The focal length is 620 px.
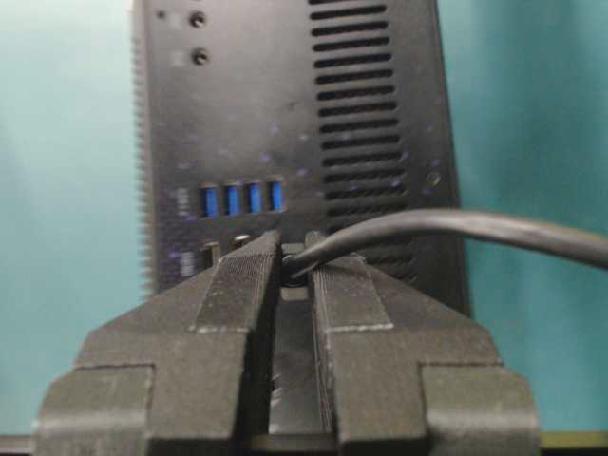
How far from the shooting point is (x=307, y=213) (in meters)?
0.200

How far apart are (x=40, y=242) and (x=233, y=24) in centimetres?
16.8

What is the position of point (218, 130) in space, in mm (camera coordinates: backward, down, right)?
(-203, -35, -27)

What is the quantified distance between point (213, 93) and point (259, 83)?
0.016 meters

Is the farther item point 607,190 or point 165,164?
point 607,190

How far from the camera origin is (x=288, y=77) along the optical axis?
0.205 meters

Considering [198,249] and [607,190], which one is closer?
[198,249]

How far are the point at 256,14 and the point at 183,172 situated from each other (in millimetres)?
59

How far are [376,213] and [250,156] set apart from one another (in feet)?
0.149

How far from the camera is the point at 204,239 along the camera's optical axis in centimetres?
19.9

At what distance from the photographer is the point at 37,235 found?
12.25 inches

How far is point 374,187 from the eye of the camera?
0.665 ft

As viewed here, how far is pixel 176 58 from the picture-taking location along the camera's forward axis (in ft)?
0.674

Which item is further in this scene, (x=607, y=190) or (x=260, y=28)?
(x=607, y=190)

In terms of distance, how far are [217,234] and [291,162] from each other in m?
0.033

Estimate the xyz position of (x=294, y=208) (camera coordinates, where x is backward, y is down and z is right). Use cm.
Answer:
(-20.1, -0.9, -0.2)

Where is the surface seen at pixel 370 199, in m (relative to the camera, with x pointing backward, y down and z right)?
(-0.202, -0.012, 0.023)

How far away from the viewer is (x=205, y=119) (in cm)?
20.3

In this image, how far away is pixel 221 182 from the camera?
0.201 meters

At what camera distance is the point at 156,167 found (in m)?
0.201

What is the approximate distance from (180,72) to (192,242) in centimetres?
5.7
